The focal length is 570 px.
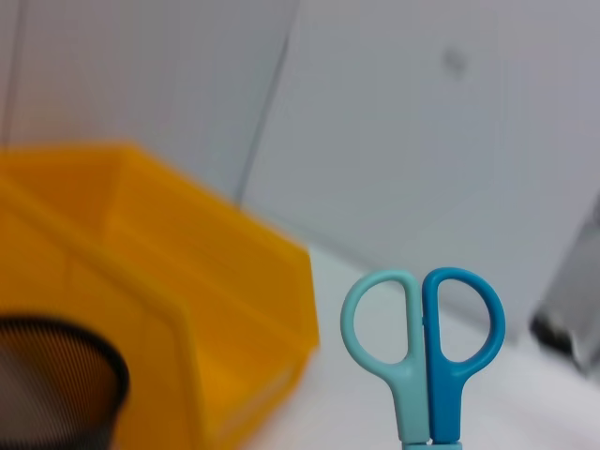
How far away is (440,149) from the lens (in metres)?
0.690

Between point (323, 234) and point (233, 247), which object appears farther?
point (323, 234)

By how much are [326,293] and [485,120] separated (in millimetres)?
275

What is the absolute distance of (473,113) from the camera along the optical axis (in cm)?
66.6

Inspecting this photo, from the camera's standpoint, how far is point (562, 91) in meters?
0.629

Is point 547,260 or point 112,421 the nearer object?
point 112,421

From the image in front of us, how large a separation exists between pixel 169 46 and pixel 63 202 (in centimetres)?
17.0

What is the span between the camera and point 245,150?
765 millimetres

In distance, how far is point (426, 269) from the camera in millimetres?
735

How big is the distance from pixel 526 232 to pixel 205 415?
50.3cm

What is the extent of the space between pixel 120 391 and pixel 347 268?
0.461 metres

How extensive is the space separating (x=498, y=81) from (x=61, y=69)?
1.524 ft

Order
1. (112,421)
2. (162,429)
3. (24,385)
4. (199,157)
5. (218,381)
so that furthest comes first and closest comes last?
1. (199,157)
2. (218,381)
3. (162,429)
4. (24,385)
5. (112,421)

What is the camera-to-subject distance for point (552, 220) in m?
0.668

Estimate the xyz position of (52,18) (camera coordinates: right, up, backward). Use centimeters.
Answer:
(-15.8, 13.7, -37.9)

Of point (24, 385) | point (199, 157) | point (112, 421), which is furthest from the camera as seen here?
point (199, 157)

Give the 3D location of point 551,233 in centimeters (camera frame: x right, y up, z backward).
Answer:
(30.1, -0.8, -67.2)

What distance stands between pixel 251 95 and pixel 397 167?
20.2cm

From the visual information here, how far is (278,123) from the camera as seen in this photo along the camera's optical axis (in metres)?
0.752

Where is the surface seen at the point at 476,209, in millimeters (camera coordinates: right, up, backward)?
(222, 21, -694)

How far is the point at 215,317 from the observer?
0.451 meters

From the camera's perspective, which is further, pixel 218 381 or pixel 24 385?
pixel 218 381

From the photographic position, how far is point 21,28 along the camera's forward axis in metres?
0.361
